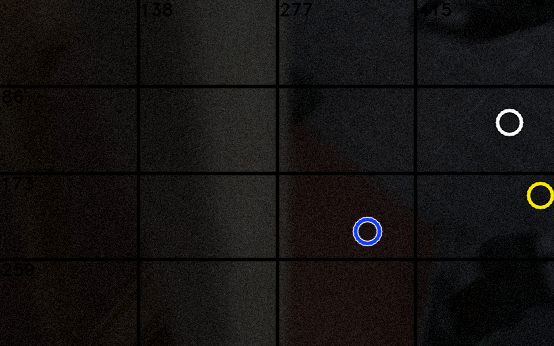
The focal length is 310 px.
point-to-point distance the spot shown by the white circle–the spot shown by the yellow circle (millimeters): 143
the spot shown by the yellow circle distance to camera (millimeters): 613
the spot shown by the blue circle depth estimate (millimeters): 535
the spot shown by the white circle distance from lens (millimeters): 613
